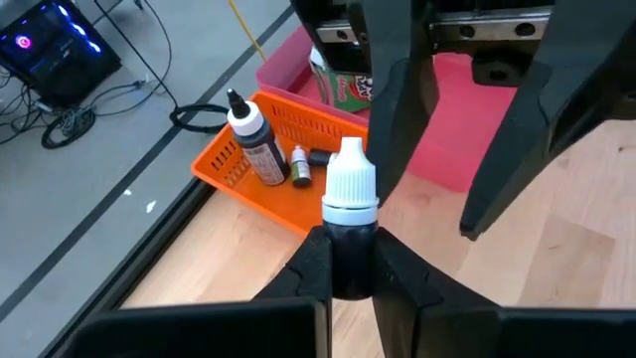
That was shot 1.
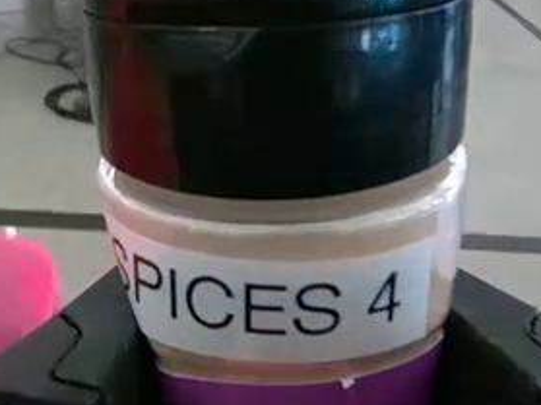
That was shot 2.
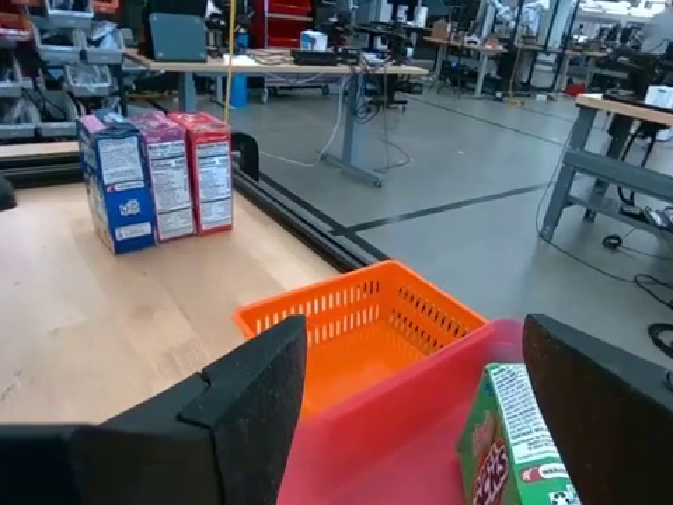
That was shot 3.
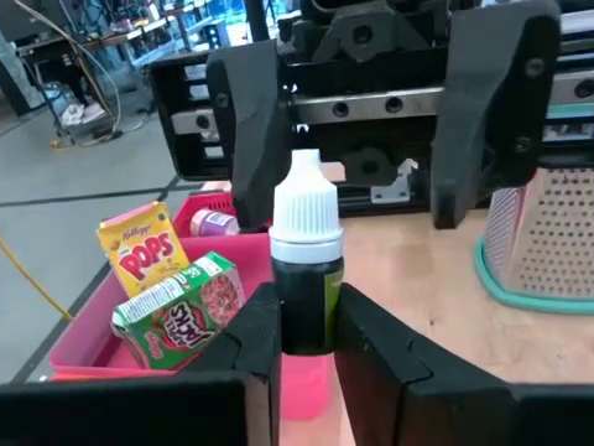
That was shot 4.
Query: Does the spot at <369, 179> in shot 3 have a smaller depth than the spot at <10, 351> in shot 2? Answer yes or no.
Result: no
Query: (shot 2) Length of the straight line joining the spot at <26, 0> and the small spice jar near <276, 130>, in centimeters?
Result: 312.9
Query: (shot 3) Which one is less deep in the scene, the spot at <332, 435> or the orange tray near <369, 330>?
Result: spot at <332, 435>
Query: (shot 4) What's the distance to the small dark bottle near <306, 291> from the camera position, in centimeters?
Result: 9.3
